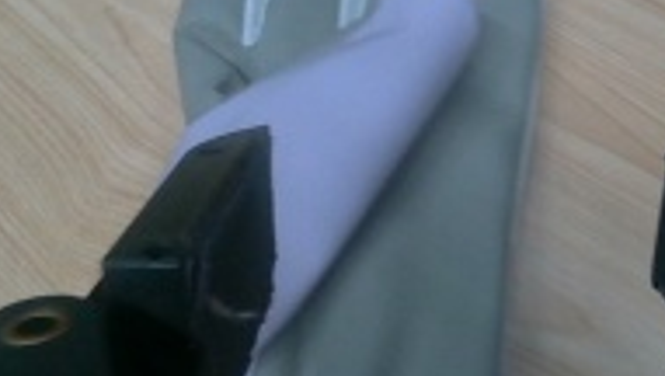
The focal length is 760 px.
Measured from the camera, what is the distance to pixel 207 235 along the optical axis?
76 mm

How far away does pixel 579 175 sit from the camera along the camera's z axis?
0.732ft

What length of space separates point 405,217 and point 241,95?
0.181 ft

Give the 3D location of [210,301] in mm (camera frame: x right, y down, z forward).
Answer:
(-12, 11, 77)

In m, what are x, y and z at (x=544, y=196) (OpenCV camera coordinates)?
(0.063, 0.003, 0.221)

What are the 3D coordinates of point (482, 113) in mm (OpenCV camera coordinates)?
(43, -22, 214)

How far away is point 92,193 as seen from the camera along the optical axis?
0.238 metres

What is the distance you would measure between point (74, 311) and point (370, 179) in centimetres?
12.9

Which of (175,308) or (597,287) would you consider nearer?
(175,308)

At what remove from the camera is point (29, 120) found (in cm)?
25.1

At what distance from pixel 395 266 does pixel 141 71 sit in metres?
0.115

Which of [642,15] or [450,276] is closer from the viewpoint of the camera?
[450,276]

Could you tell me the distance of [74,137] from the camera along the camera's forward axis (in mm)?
247

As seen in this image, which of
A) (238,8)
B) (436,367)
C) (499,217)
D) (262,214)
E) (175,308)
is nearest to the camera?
(175,308)

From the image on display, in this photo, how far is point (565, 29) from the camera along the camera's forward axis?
0.246 meters

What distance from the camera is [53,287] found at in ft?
0.741

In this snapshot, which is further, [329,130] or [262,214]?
[329,130]

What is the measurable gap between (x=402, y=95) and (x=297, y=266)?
2.00 inches

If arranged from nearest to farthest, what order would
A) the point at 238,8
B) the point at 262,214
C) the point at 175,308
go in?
the point at 175,308 < the point at 262,214 < the point at 238,8

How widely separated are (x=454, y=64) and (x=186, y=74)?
0.080m

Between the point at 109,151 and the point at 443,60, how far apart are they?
0.366ft

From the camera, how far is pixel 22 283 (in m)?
0.228

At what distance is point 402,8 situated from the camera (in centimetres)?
20.1
